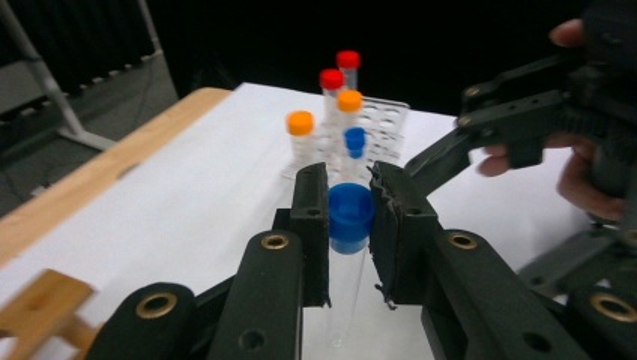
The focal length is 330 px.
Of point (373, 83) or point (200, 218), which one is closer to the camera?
point (200, 218)

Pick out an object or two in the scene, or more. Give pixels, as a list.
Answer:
- clear tube (350, 218)

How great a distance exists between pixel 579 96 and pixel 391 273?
0.474 feet

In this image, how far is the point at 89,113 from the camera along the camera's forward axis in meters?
1.799

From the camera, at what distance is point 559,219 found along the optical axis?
32.2cm

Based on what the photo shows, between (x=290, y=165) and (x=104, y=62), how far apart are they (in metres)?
2.263

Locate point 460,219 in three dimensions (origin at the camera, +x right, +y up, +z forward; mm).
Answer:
(142, -39, 326)

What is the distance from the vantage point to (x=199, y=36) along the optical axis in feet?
4.456

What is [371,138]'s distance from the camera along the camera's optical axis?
1.050 feet

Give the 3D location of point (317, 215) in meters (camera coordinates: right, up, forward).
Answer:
(0.000, -0.008, 0.075)

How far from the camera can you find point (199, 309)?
0.062 meters

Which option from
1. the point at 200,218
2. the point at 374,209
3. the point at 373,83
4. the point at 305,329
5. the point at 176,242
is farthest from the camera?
the point at 373,83

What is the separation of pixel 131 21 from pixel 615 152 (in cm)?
265.3

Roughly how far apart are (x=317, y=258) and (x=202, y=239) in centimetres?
27.0

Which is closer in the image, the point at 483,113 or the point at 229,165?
the point at 483,113

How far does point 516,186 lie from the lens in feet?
1.178

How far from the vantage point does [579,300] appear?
5.5 centimetres

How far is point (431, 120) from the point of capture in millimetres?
466
